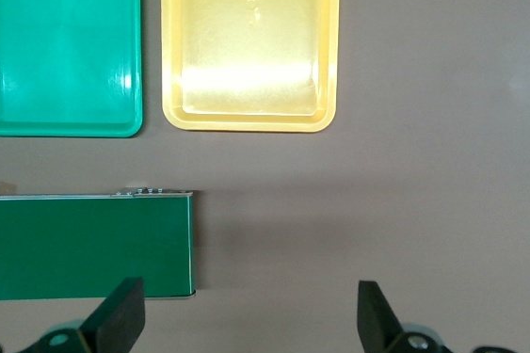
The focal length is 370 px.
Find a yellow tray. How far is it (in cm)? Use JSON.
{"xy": [247, 34], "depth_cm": 57.0}
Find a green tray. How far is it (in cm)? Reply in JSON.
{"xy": [60, 34], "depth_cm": 55.5}
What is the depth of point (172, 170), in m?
0.586
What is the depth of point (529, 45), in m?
0.595
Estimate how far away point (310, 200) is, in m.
0.602
